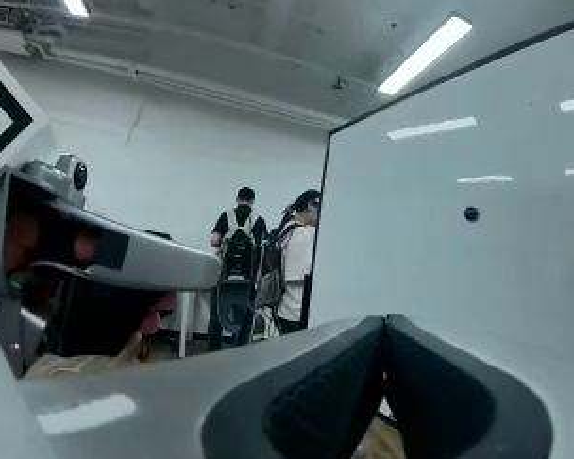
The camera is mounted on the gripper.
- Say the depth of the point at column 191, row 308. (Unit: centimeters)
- The camera is 298.9 centimeters from the point at column 191, row 308.
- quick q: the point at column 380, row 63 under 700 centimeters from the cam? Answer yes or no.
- yes
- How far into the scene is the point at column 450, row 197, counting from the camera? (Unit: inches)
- I'd estimate 21.0 inches.
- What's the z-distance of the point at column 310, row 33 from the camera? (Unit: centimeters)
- That's 291.1 centimeters.
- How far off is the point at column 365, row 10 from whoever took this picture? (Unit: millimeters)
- About 2366 millimeters from the camera.
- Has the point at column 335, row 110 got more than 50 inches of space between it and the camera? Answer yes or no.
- yes
